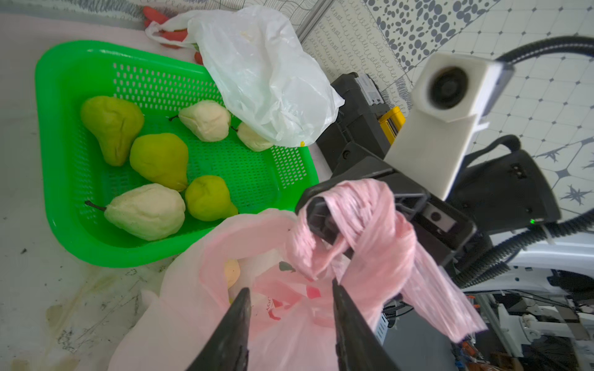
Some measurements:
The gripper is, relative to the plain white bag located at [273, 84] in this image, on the right.
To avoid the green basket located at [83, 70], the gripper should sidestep right.
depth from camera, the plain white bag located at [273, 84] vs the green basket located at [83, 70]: farther
